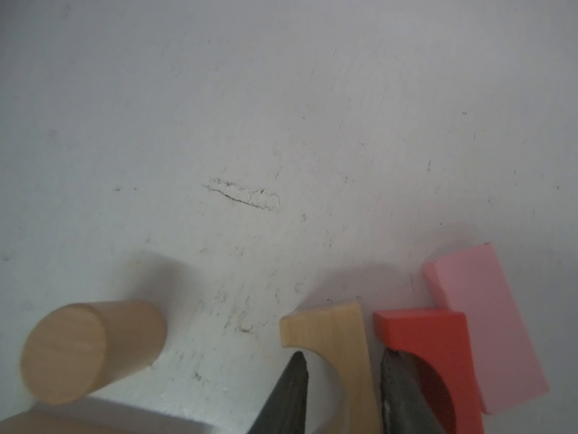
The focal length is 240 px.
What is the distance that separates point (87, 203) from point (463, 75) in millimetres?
215

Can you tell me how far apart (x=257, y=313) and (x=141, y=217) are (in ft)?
0.241

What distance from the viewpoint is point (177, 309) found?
12.0cm

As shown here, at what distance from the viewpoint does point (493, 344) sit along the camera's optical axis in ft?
0.271

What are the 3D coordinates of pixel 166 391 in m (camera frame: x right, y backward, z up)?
(-0.051, -0.112, -0.070)

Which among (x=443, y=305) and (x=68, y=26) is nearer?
(x=443, y=305)

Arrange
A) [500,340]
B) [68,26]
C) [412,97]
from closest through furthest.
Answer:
[500,340] < [412,97] < [68,26]

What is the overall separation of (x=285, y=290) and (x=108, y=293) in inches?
3.16

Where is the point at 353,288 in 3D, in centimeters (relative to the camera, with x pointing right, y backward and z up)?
(3.1, -10.9, -3.2)

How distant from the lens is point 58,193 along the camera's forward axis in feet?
0.477

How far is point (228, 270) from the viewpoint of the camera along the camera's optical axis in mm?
121

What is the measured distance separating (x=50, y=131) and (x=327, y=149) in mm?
145

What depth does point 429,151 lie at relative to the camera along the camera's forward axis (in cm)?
12.2

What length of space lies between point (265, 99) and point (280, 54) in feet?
0.102

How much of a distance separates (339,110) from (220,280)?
10.6 cm

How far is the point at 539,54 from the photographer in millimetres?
129

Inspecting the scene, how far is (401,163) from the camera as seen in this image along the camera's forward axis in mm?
123

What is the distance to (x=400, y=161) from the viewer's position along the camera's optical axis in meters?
0.123

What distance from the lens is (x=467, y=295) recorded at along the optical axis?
0.089 metres

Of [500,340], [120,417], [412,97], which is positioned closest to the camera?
[500,340]

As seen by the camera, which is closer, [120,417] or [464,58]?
[120,417]

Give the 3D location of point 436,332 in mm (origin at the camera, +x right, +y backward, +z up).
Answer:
(53, -76, -39)
